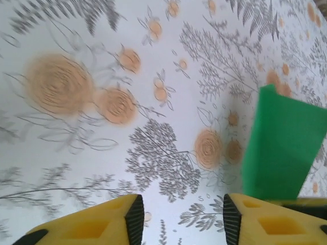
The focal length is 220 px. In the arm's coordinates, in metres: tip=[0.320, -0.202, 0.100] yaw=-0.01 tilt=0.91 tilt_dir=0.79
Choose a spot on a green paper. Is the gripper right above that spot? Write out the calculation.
Green paper: at (283, 145)
Going straight down, the gripper lands at: (102, 184)
Error right in the picture ≈ 0.148 m
Error up in the picture ≈ 0.027 m
Picture right, in the arm's axes = (cos(yaw), sin(yaw)) = (cos(-0.01), sin(-0.01)) = (1.000, -0.010)
Picture up, in the arm's axes = (-sin(yaw), cos(yaw)) = (0.010, 1.000)
Move = error right · picture right + error up · picture up = 0.148 · (1.000, -0.010) + 0.027 · (0.010, 1.000) = (0.148, 0.026) m
Goal = tip + move = (0.320, -0.202) + (0.148, 0.026) = (0.468, -0.176) m
Distance to move = √(0.148² + 0.026²) = 0.150 m
Lined up (within 0.02 m)? 0.150 ≥ 0.02, so no
